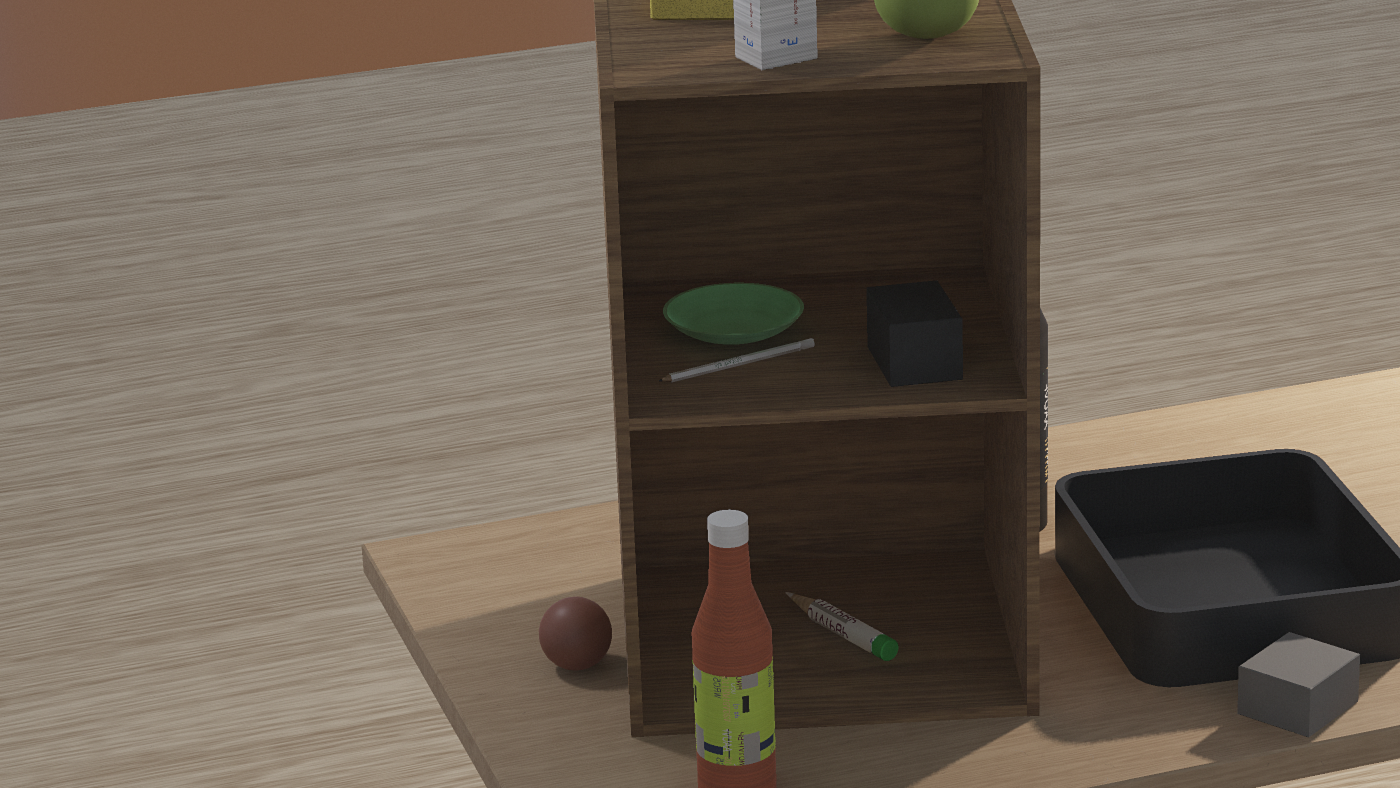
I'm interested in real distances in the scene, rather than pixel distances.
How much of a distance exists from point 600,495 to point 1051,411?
2.446 feet

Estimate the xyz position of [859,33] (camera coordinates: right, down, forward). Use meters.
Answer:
(0.121, -0.273, 2.727)

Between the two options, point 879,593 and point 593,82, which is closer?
point 879,593

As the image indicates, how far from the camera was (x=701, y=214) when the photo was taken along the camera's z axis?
9.745ft

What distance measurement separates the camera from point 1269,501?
3.15 meters

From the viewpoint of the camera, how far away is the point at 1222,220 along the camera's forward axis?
6.38 meters

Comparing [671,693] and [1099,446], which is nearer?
[671,693]

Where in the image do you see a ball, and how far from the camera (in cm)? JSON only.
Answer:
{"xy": [575, 633], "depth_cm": 290.9}

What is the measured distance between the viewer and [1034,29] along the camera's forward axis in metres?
7.45

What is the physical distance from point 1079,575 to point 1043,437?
15.0cm

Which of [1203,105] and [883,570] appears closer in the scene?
[883,570]

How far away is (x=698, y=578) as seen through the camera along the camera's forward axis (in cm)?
307.1

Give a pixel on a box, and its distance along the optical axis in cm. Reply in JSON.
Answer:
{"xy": [914, 333], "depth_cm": 275.3}

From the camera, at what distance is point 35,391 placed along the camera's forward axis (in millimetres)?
5854

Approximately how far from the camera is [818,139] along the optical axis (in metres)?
2.95

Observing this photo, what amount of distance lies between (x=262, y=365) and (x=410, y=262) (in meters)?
0.50

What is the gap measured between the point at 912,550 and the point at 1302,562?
0.33 meters

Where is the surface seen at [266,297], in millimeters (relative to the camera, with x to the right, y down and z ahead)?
(-746, -166, 6203)

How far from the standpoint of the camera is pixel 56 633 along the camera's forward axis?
16.552 ft
